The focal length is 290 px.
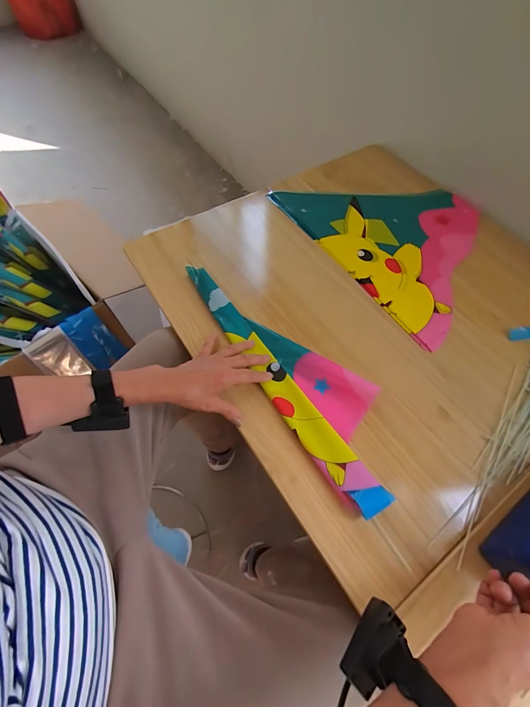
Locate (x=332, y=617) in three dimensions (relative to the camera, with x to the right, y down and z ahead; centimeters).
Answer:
(8.4, 32.6, 36.3)

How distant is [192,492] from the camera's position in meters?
0.87

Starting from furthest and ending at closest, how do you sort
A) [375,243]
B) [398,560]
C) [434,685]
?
[375,243] > [398,560] > [434,685]

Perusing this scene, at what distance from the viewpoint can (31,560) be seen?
0.27 metres

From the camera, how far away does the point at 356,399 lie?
0.47 meters

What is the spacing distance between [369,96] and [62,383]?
112.7cm

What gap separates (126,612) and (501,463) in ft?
1.77

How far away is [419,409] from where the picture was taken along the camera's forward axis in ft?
1.60

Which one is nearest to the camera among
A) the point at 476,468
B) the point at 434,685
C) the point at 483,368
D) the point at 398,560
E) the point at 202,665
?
the point at 434,685

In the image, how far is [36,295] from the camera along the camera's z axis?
2.621ft

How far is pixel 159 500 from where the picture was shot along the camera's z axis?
862mm

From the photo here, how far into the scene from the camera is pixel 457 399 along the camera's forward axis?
0.49 m

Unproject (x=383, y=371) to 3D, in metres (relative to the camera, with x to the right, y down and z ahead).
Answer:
(0.208, 0.031, 0.517)

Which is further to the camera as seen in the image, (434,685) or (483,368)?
(483,368)

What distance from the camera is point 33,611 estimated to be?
0.25m

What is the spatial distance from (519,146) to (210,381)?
83.3cm

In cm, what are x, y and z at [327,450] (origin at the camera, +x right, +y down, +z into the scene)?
(9.1, 14.1, 42.8)

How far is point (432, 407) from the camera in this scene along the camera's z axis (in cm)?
48.8

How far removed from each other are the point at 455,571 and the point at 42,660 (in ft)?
1.46

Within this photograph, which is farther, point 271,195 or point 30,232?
point 30,232

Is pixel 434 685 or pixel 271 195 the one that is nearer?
pixel 434 685

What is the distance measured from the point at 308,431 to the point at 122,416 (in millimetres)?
269

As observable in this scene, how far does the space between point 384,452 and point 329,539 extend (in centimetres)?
14.8
